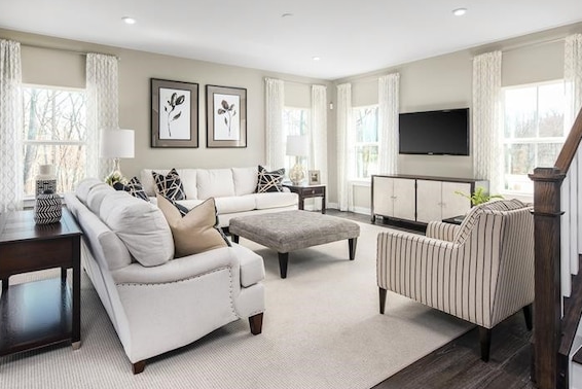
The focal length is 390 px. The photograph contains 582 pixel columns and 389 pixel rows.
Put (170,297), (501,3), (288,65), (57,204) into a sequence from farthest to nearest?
(288,65)
(501,3)
(57,204)
(170,297)

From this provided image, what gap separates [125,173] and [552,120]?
5.62 metres

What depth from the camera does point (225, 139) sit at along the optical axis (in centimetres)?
633

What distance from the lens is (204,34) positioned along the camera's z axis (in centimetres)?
475

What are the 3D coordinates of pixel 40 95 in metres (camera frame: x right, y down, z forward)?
(-3.14, -1.24, 4.75)

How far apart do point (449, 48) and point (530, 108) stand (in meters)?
1.38

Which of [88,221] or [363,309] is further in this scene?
[363,309]

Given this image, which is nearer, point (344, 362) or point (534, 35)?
point (344, 362)

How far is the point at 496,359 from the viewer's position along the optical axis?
2.26 metres

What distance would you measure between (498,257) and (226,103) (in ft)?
16.4

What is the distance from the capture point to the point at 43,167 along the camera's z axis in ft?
8.10

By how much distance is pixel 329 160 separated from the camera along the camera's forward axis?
26.0 feet

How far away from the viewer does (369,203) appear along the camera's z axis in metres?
7.40

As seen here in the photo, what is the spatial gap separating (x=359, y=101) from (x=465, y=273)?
18.1 ft

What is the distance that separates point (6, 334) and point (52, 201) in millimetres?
847

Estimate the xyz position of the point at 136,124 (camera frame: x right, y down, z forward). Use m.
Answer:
(-2.20, -1.00, 5.42)

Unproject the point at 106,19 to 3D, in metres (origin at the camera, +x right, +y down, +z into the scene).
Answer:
(-2.01, -1.91, 4.15)

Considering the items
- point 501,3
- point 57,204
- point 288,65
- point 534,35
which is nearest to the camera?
point 57,204

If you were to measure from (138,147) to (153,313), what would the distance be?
3.90m

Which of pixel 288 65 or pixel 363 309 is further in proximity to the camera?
pixel 288 65

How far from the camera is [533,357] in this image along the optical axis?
202 centimetres

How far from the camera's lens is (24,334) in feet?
7.41

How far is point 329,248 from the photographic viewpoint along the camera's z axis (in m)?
4.80
